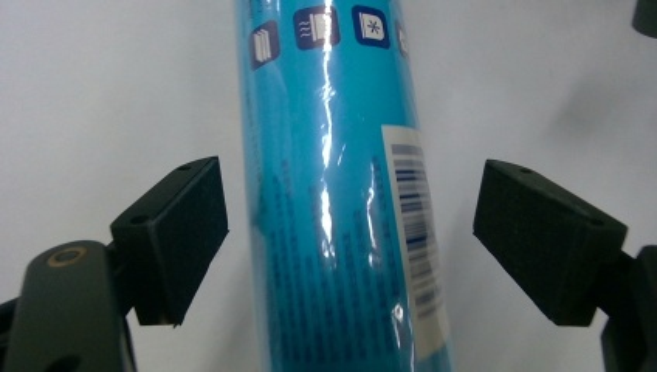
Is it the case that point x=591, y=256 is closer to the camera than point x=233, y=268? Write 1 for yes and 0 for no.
1
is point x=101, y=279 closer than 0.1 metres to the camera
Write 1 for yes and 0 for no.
1
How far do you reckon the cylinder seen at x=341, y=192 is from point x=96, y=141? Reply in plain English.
roughly 0.12 metres
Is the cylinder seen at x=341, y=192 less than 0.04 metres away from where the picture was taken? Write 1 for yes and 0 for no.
0
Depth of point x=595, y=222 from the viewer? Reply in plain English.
Estimated at 0.07 metres.
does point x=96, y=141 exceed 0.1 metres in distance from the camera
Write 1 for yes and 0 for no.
1
